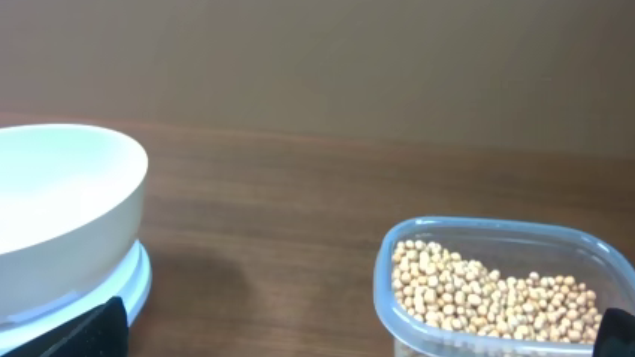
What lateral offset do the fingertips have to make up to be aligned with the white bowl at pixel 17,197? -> Left 26.2 cm
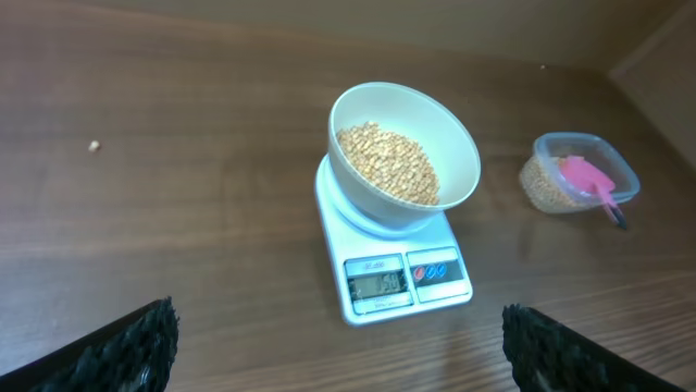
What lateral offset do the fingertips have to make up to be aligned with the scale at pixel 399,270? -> Right 5.3 cm
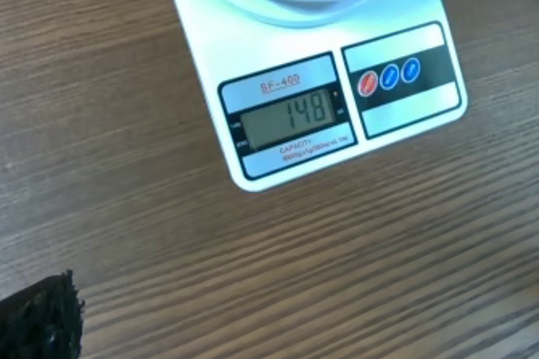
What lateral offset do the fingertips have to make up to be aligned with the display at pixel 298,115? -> Left 2.0 cm
